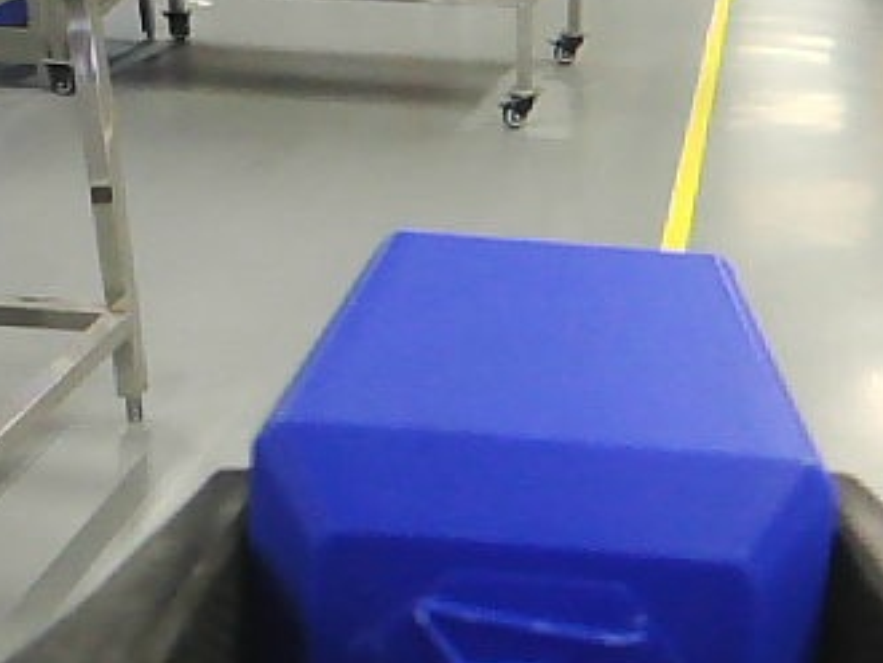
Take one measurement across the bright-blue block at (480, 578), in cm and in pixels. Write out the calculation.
Physical size ≈ 4.4 cm
Edges: (251, 573), (826, 588)
Size in the image = √((826 − 251)² + (588 − 573)²) = 575 px
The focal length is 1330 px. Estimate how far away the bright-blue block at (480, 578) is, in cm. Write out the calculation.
Depth = focal length × physical size / size in the image = 1330 × 4.4 / 575 = 10.2 cm
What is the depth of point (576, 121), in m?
3.74
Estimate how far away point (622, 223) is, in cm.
300.9
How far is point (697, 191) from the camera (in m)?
3.22
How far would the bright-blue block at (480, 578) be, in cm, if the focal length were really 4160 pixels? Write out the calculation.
Depth = focal length × physical size / size in the image = 4160 × 4.4 / 575 = 31.8 cm
